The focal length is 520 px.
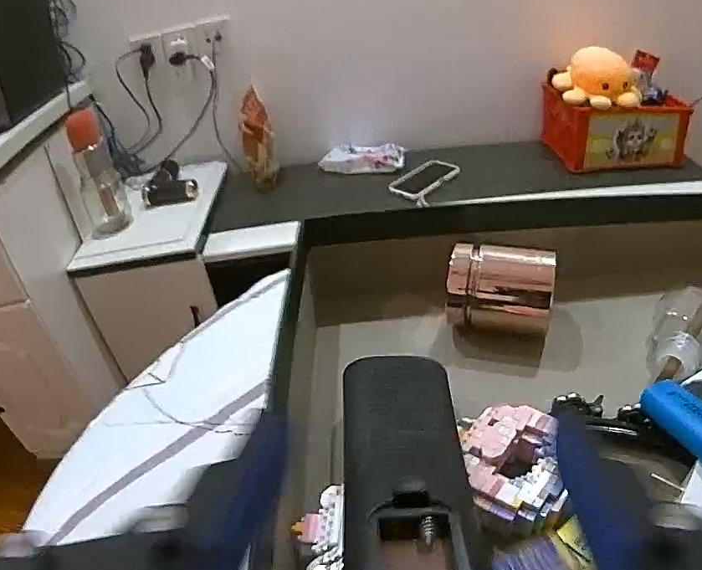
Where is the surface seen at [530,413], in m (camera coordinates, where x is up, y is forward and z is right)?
(-0.050, 0.187, 0.069)

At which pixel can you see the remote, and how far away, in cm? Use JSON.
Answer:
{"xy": [409, 511], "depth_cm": 13.8}

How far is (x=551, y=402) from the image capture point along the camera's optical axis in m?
0.218

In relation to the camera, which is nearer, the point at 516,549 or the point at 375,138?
the point at 516,549

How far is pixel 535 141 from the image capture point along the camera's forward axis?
1206 mm

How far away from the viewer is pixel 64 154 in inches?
36.16

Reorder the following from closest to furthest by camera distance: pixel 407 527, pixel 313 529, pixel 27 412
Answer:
pixel 407 527, pixel 313 529, pixel 27 412

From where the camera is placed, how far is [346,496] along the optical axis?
0.497ft

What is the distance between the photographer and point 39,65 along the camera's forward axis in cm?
87.2

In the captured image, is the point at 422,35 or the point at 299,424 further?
the point at 422,35

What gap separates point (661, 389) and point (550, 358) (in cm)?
6.7

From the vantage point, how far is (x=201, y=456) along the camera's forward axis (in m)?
0.221

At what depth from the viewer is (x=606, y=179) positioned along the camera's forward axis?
1.004m

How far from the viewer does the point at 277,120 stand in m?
1.163

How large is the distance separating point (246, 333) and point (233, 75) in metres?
0.974

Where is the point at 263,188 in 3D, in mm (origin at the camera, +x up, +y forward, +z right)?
(213, 1131, -199)

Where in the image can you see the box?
(292, 386)

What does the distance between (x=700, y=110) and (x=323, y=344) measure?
143.9 centimetres

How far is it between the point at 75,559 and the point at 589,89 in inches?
44.60
